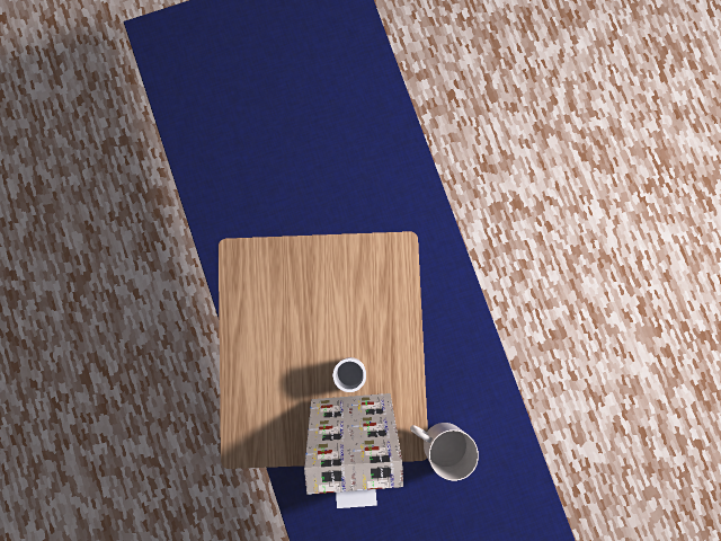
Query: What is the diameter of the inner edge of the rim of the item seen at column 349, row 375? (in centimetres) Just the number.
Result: 4.9
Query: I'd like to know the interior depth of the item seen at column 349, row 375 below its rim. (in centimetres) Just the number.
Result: 8.7
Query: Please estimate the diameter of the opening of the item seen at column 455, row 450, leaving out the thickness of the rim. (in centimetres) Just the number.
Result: 8.3
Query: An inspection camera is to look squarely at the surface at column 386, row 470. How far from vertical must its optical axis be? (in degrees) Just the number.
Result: 22
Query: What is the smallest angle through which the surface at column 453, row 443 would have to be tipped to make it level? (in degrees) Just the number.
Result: 0
